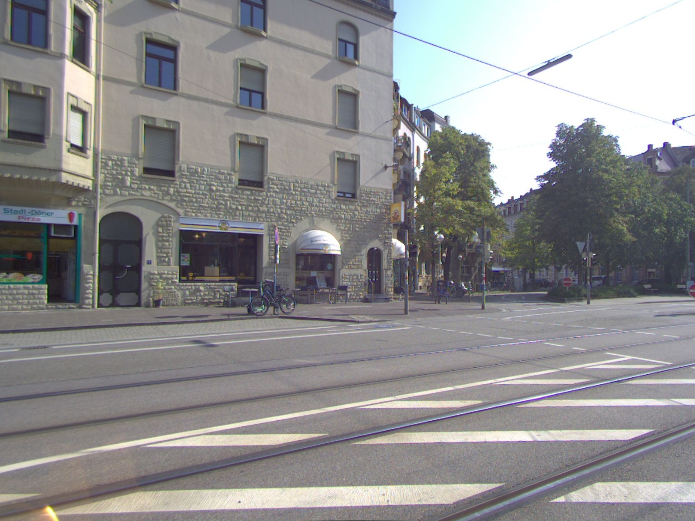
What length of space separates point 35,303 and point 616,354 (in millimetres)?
17629

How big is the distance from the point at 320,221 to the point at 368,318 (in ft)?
23.7

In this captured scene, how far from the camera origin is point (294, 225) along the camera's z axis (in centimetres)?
2053

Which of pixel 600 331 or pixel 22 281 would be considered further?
pixel 22 281

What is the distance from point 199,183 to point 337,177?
692 cm

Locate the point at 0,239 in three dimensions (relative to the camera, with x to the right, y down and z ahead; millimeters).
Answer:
(-14126, -807, 17824)

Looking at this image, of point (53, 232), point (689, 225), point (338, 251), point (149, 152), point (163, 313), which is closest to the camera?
point (163, 313)

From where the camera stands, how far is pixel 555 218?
33.4m

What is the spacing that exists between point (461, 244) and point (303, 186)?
33247 mm

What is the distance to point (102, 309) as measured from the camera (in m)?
15.0

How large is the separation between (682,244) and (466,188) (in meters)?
19.7

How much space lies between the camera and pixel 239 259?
2459cm

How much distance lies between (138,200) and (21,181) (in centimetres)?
365

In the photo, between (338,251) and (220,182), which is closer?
(220,182)

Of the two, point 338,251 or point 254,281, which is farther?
point 338,251

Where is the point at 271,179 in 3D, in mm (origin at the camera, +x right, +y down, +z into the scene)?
(-3528, -3586, 19992)

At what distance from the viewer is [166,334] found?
449 inches

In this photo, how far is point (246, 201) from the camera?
63.4ft

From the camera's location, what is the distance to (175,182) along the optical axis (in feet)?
58.6

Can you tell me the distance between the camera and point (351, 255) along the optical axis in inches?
870

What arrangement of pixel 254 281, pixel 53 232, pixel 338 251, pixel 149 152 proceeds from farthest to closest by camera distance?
1. pixel 338 251
2. pixel 254 281
3. pixel 149 152
4. pixel 53 232

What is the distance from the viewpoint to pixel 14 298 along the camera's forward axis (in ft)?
49.5

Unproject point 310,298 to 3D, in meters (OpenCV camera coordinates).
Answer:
(-1.78, 1.75, 20.83)
